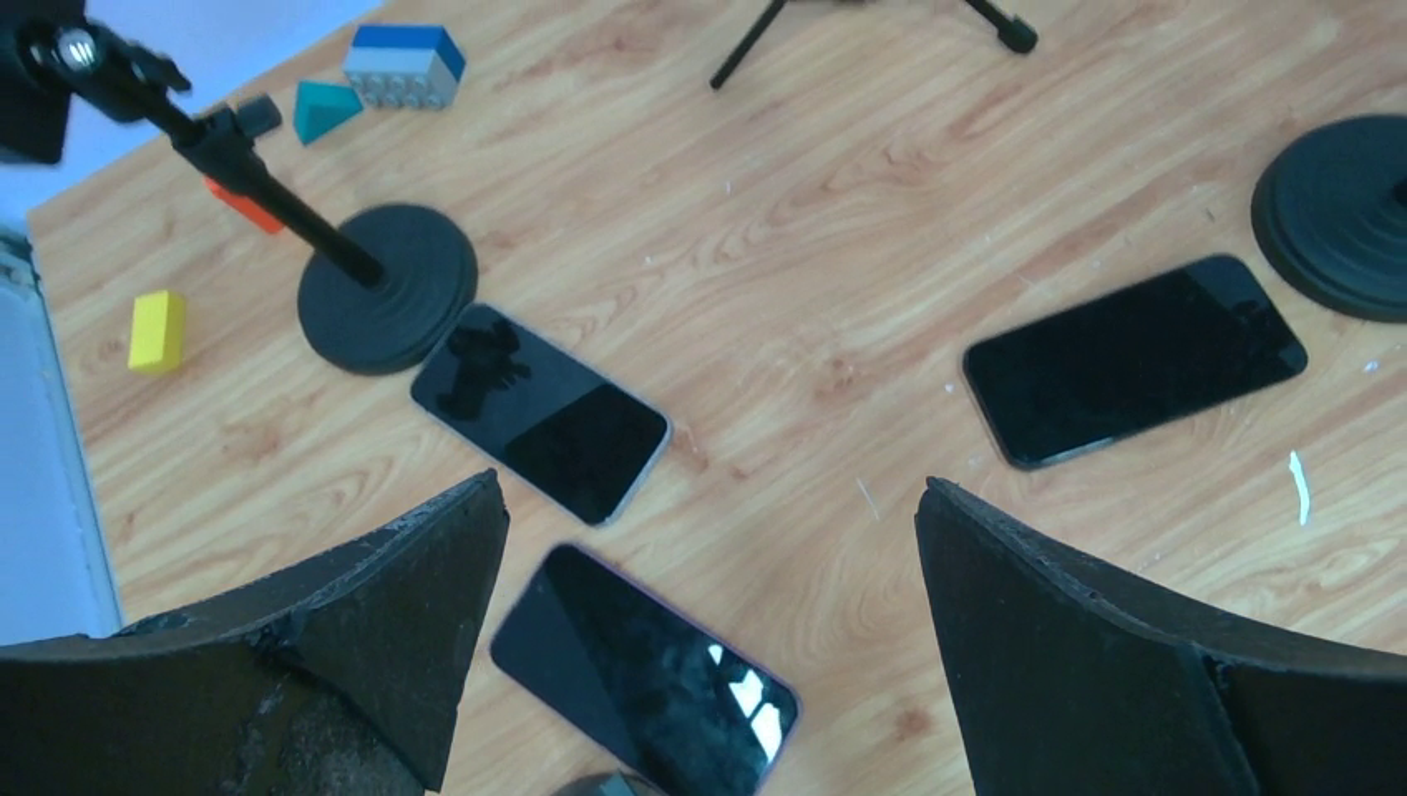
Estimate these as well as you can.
the phone at (x=1180, y=344) major axis length: 6 inches.
the small white scrap at (x=1296, y=468) depth estimate: 13 inches.
the phone at (x=1180, y=344)_width: 3 inches.
closer to viewer the tripod at (x=1017, y=37) vs the phone at (x=1180, y=344): The phone.
